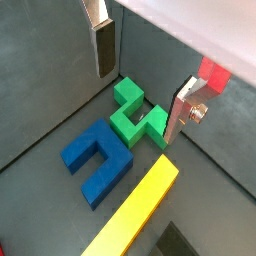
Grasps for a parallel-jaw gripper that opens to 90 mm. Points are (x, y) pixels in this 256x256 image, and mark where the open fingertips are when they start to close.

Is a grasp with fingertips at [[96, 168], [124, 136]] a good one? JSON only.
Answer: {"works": false, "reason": "blocked"}

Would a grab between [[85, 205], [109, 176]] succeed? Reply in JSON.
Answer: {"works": false, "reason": "finger_hits_object"}

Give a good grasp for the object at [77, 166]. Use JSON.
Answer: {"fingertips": [[97, 160], [120, 199]]}

